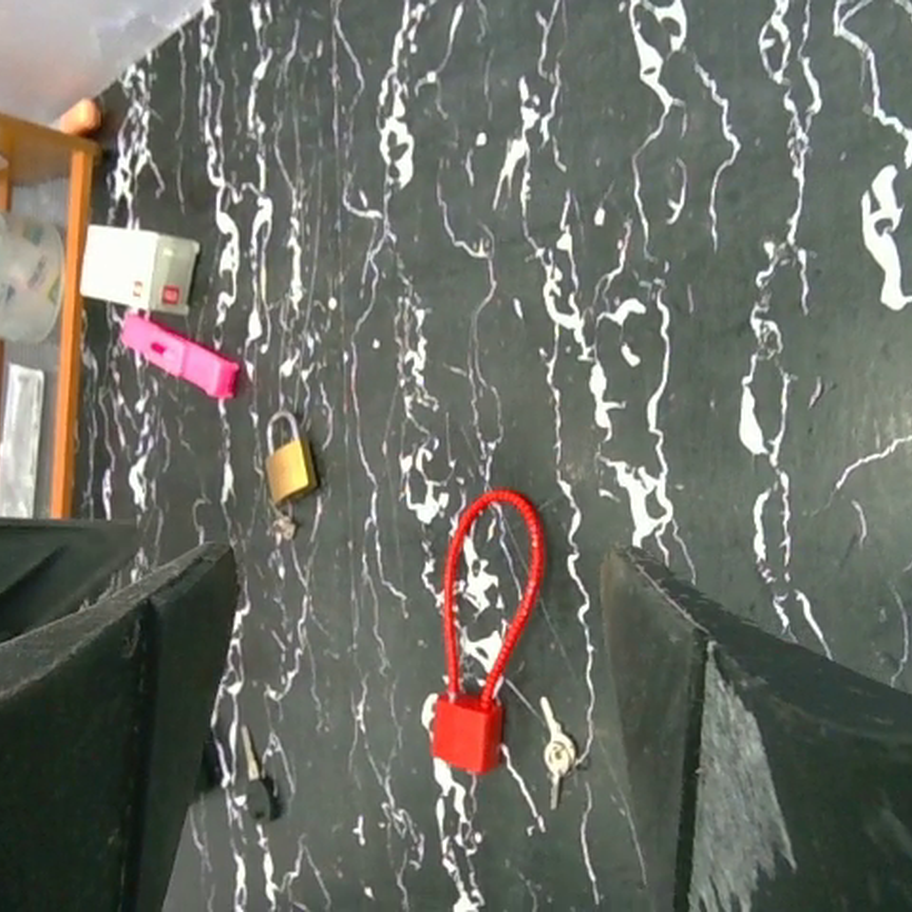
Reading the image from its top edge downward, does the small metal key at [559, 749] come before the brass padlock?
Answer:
no
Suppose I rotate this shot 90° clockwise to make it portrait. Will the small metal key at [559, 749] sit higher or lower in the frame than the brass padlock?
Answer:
lower
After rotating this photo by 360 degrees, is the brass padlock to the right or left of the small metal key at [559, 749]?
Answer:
left
